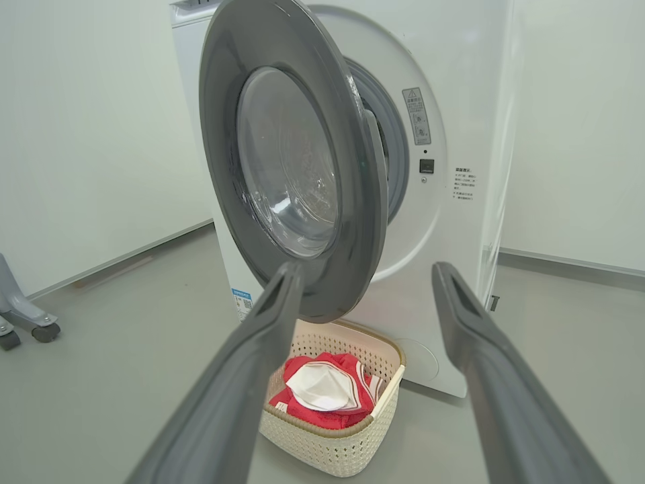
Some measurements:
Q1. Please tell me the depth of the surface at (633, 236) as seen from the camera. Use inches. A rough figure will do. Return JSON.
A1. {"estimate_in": 31}

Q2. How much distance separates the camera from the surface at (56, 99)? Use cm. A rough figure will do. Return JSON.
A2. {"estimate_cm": 103}

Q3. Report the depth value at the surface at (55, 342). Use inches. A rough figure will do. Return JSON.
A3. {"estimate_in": 36}

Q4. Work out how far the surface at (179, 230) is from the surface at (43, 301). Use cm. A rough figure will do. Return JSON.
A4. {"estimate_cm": 49}

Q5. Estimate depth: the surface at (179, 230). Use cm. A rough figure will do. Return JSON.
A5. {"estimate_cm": 141}

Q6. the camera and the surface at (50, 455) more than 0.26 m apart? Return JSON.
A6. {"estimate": true}

